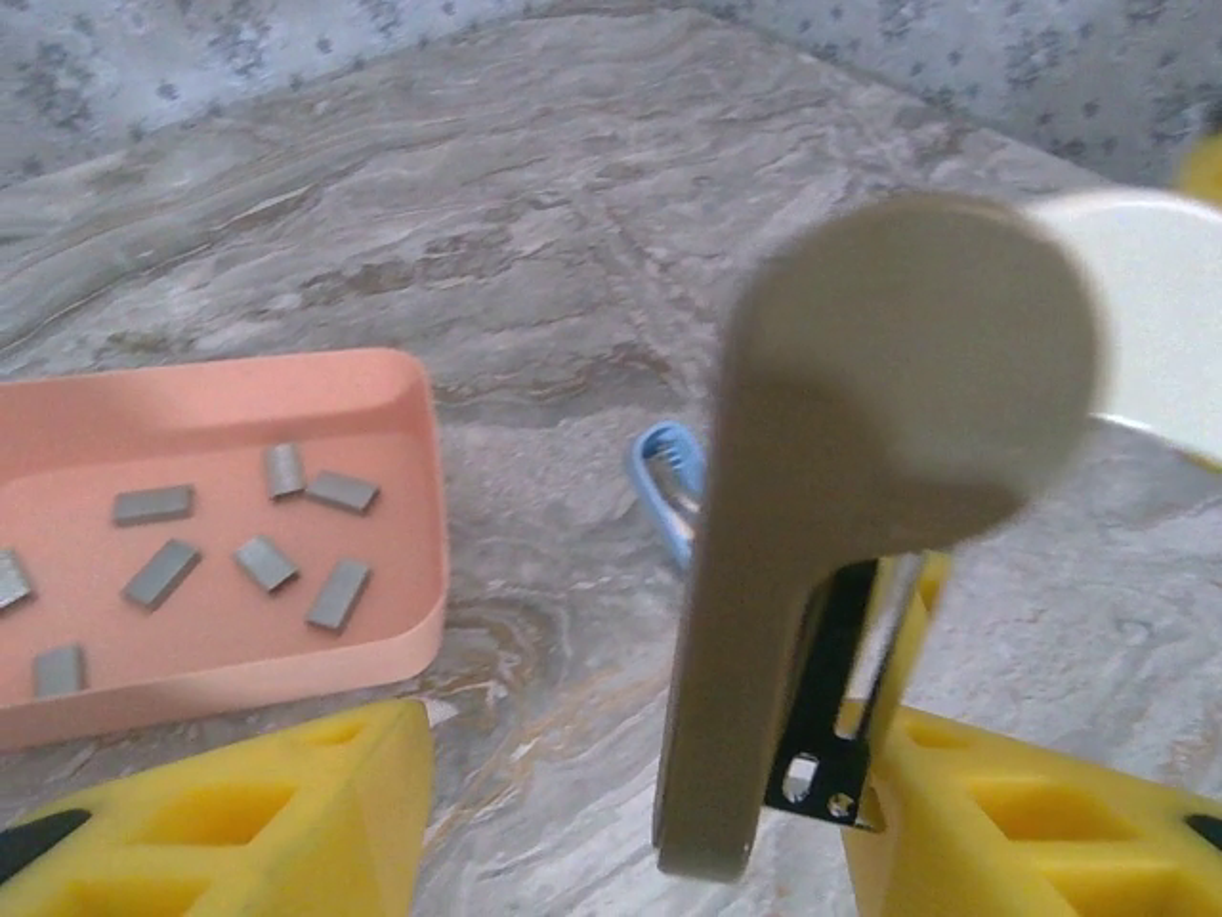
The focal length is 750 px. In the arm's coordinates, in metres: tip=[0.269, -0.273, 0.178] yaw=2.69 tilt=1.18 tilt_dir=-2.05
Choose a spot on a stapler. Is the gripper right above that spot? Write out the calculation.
Stapler: at (869, 440)
Going straight down, the gripper lands at: (630, 741)
Gap right in the picture: about 0.013 m
Gap up in the picture: about -0.001 m
Picture right, in the arm's axes = (cos(yaw), sin(yaw)) = (cos(2.69), sin(2.69)) = (-0.900, 0.436)
Picture up, in the arm's axes = (-sin(yaw), cos(yaw)) = (-0.436, -0.900)
Move = gap right * picture right + gap up * picture up = 0.013 * (-0.900, 0.436) + (-0.001) * (-0.436, -0.900) = (-0.011, 0.007) m
Goal = tip + move = (0.269, -0.273) + (-0.011, 0.007) = (0.258, -0.266) m
Length of the move = sqrt((-0.011)^2 + 0.007^2) = 0.013 m
Lined up (within 0.02 m)? 0.013 < 0.02, so yes
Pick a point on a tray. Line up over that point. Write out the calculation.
Tray: at (434, 488)
Going straight down, the gripper lands at: (630, 741)
Gap right in the picture: about -0.063 m
Gap up in the picture: about 0.139 m
Picture right, in the arm's axes = (cos(yaw), sin(yaw)) = (cos(2.69), sin(2.69)) = (-0.900, 0.436)
Picture up, in the arm's axes = (-sin(yaw), cos(yaw)) = (-0.436, -0.900)
Move = gap right * picture right + gap up * picture up = -0.063 * (-0.900, 0.436) + 0.139 * (-0.436, -0.900) = (-0.004, -0.153) m
Goal = tip + move = (0.269, -0.273) + (-0.004, -0.153) = (0.265, -0.426) m
Length of the move = sqrt((-0.004)^2 + (-0.153)^2) = 0.153 m
Lined up to begin with (within 0.02 m)? 0.153 >= 0.02, so no
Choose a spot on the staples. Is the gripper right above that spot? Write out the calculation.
Staples: at (251, 562)
Going straight down, the gripper lands at: (630, 741)
Gap right in the picture: about -0.130 m
Gap up in the picture: about 0.120 m
Picture right, in the arm's axes = (cos(yaw), sin(yaw)) = (cos(2.69), sin(2.69)) = (-0.900, 0.436)
Picture up, in the arm's axes = (-sin(yaw), cos(yaw)) = (-0.436, -0.900)
Move = gap right * picture right + gap up * picture up = -0.130 * (-0.900, 0.436) + 0.120 * (-0.436, -0.900) = (0.065, -0.165) m
Goal = tip + move = (0.269, -0.273) + (0.065, -0.165) = (0.334, -0.438) m
Length of the move = sqrt(0.065^2 + (-0.165)^2) = 0.177 m
Lined up (within 0.02 m)? 0.177 >= 0.02, so no
